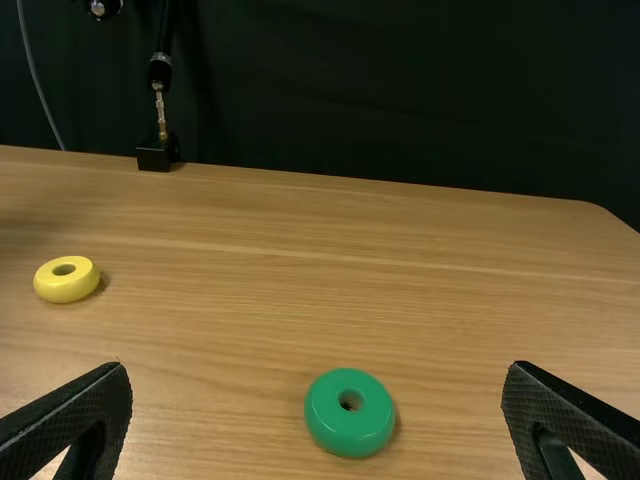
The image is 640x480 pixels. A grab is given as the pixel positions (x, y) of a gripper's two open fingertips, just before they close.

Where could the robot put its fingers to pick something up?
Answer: [[21, 298], [113, 273]]

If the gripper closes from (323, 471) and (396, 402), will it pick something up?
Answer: Yes

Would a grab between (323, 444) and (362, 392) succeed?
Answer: No

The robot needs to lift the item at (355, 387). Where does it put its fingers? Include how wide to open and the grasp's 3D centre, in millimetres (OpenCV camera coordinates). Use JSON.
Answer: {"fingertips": [[289, 402], [408, 438]], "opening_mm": 79, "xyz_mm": [22, 115, 250]}

